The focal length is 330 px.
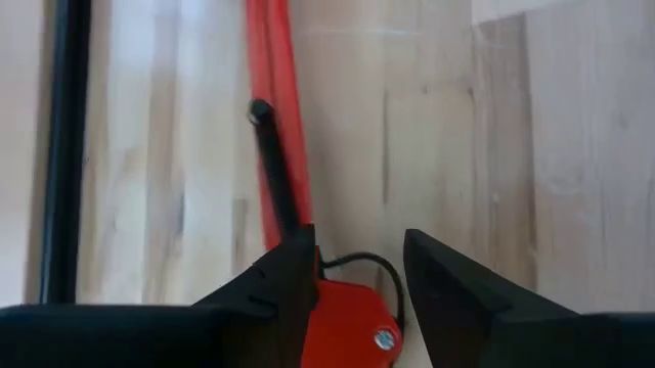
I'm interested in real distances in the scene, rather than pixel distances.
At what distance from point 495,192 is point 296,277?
9.0cm

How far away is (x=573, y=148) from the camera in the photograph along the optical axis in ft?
0.38

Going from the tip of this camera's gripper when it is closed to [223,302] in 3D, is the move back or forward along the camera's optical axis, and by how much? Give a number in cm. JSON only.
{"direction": "back", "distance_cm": 4.8}

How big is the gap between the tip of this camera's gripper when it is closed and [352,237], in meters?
0.05

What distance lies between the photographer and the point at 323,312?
0.410 feet

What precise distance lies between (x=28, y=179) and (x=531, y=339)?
1.430 ft

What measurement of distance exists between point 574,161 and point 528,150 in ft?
0.05

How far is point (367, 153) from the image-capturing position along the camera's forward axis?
0.16 meters

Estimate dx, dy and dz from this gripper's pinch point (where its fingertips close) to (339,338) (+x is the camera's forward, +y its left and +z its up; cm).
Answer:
(1.3, 0.7, -3.7)

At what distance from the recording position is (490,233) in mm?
127

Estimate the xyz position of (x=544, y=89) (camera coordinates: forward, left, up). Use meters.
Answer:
(0.120, -0.079, 0.036)

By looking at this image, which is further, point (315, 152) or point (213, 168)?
point (213, 168)

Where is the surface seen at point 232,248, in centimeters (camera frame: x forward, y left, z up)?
(19.4, 5.7, -3.6)

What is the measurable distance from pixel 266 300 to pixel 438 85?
0.12 m

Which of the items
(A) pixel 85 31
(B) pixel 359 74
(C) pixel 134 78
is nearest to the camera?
(B) pixel 359 74

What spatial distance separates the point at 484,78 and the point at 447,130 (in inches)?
0.96

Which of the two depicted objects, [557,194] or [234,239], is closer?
[557,194]

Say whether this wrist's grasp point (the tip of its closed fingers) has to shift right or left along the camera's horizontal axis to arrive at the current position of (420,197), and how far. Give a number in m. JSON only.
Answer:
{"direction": "right", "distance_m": 0.028}

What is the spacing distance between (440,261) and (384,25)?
0.12 m

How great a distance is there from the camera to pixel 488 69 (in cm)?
13.0

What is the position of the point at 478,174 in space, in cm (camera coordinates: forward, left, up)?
(13.1, -5.9, 0.5)

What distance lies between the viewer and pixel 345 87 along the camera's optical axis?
0.17m

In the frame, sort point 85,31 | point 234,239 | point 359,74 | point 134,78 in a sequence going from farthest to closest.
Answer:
point 85,31, point 134,78, point 234,239, point 359,74

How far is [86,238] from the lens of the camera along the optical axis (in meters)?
0.28

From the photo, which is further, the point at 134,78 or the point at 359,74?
the point at 134,78

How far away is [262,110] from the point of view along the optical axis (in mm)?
140

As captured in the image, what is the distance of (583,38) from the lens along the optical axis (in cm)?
11.6
